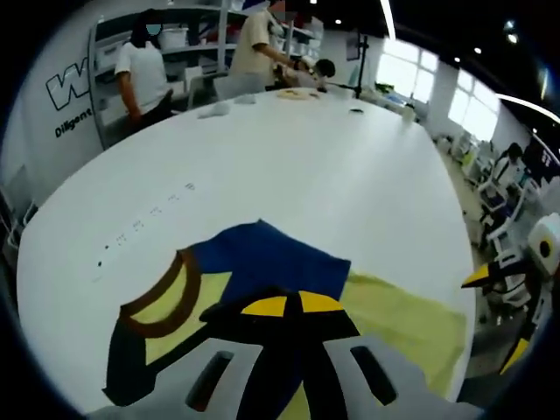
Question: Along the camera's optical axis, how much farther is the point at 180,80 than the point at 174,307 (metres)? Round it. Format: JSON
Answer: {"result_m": 1.37}

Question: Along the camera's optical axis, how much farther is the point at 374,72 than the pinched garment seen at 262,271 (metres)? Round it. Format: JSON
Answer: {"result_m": 3.37}

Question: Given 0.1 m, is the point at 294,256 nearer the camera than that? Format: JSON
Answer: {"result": false}

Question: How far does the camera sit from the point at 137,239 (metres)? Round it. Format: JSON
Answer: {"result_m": 0.22}

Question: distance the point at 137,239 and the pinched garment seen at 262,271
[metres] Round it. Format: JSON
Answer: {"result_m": 0.21}

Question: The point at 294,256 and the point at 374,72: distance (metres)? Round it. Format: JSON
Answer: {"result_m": 5.62}

